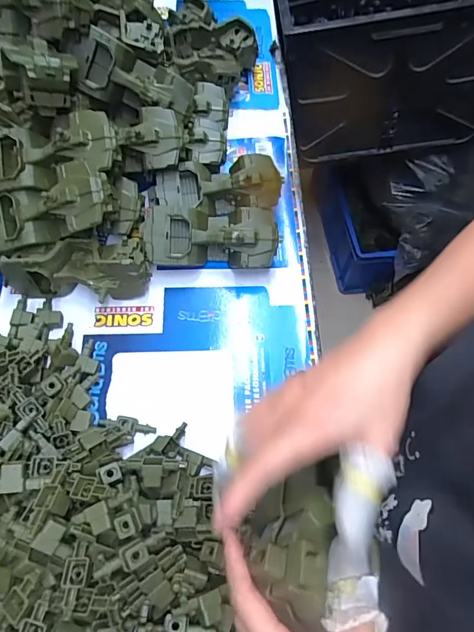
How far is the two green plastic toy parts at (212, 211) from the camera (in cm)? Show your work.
Edge pixels: (142, 226), (277, 226)
Real size ≈ 19.2 cm
Size in pixels = 277 - 142 = 135 px
Focal length ≈ 420 px
Depth = focal length * real size / size in pixels = 420 * 19.2 / 135 = 59.7 cm
